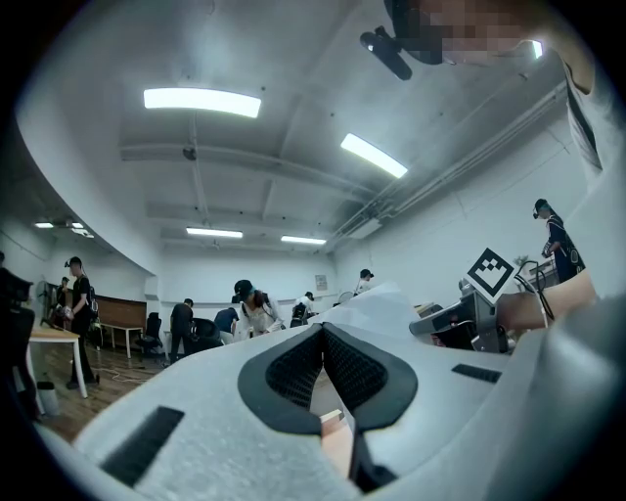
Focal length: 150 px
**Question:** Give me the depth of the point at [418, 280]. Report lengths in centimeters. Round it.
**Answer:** 285 centimeters.

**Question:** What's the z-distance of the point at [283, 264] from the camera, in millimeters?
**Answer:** 4644 millimeters.

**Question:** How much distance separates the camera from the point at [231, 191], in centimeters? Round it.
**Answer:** 266 centimeters.

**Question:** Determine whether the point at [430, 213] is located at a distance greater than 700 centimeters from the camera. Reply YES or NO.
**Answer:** NO.

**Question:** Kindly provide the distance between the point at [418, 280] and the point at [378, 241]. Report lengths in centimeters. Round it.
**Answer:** 149 centimeters.

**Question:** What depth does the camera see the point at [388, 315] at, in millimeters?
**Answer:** 248 millimeters.

